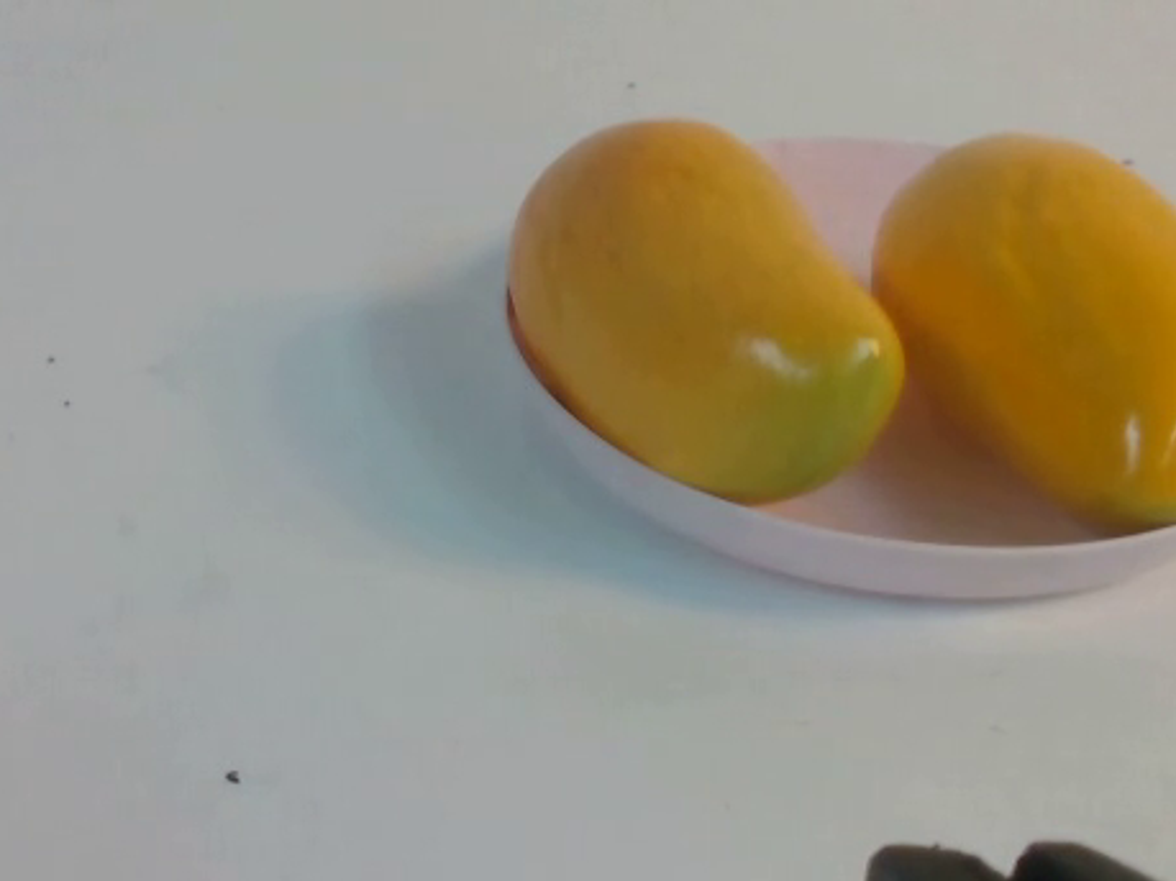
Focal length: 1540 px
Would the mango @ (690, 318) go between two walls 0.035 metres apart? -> no
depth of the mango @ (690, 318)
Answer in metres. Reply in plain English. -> From the viewpoint of this photo, the mango @ (690, 318) is 0.299 metres away.
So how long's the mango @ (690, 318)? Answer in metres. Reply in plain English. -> The real-world length of the mango @ (690, 318) comes to approximately 0.090 metres.
